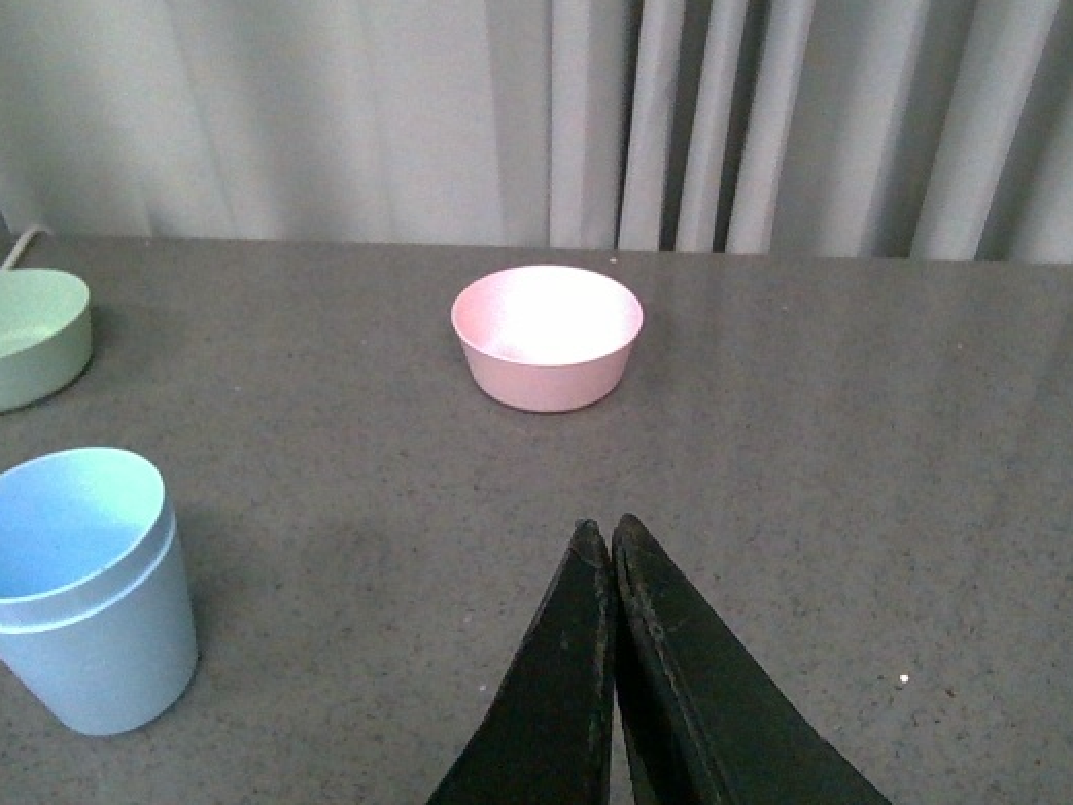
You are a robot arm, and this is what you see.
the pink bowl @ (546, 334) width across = 11 centimetres
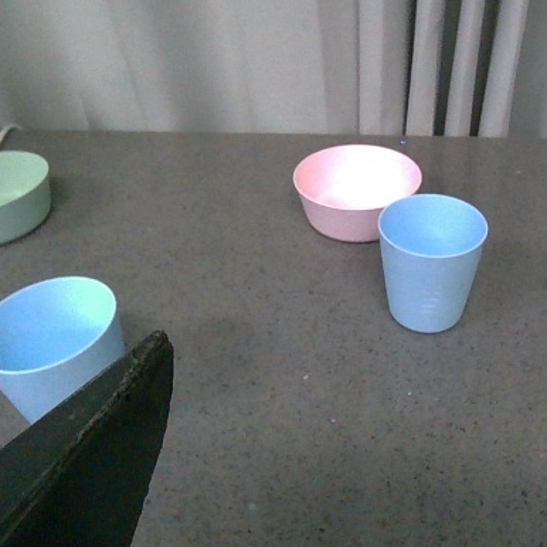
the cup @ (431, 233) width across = 6 centimetres
